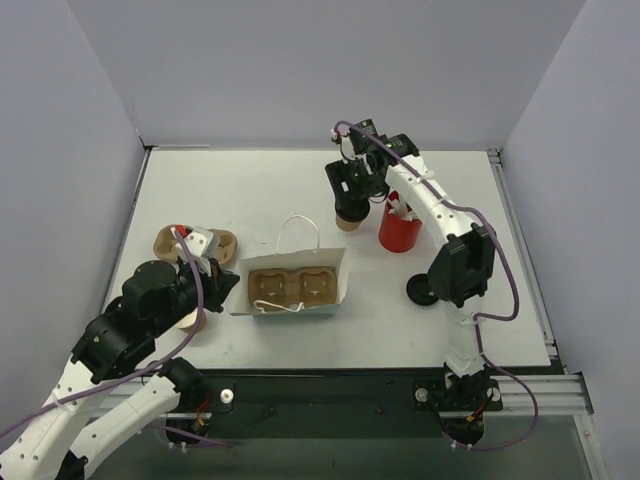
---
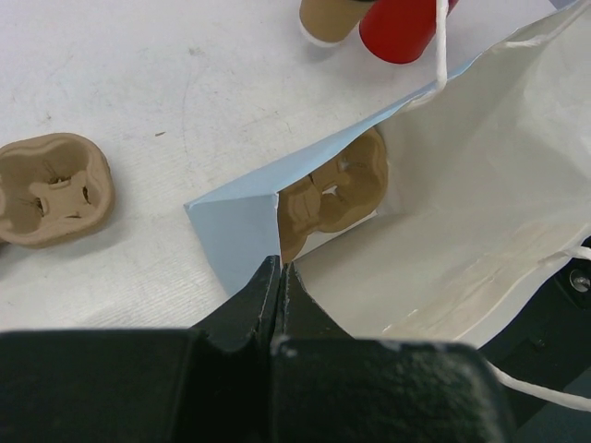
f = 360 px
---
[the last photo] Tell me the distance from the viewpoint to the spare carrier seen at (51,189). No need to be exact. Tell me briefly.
37 centimeters.
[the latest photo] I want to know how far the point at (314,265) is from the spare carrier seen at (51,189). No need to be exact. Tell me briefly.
Somewhere around 29 centimeters.
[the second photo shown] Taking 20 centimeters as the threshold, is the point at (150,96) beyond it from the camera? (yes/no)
yes
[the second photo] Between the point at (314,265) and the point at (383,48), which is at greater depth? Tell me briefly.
It's the point at (383,48).
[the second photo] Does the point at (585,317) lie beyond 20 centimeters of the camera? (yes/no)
yes
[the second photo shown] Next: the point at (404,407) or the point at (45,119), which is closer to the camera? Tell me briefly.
That's the point at (404,407).
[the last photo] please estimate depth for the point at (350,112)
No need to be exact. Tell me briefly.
Somewhere near 49 centimeters.
